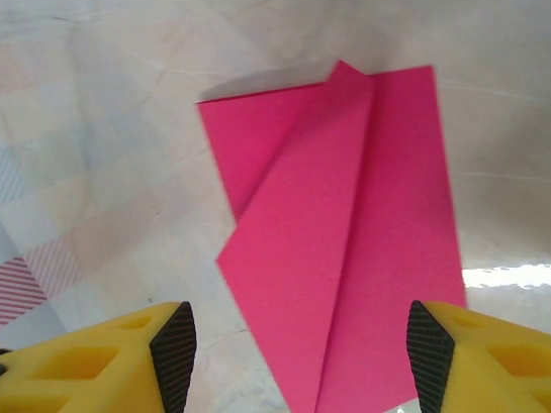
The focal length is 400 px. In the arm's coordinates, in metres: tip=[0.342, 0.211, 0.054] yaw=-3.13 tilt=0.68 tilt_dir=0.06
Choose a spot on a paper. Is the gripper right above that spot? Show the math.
Paper: at (332, 168)
Where the gripper would land: (387, 233)
Offset right in the picture ≈ -0.019 m
Offset up in the picture ≈ 0.018 m
Picture right, in the arm's axes = (cos(yaw), sin(yaw)) = (cos(-3.13), sin(-3.13)) = (-1.000, -0.012)
Picture up, in the arm's axes = (-sin(yaw), cos(yaw)) = (0.012, -1.000)
Move = offset right × picture right + offset up × picture up = -0.019 × (-1.000, -0.012) + 0.018 × (0.012, -1.000) = (0.019, -0.018) m
Goal = tip + move = (0.342, 0.211) + (0.019, -0.018) = (0.361, 0.193) m
Length of the move = √(0.019² + (-0.018)²) = 0.026 m
Lined up (within 0.02 m)? 0.026 ≥ 0.02, so no
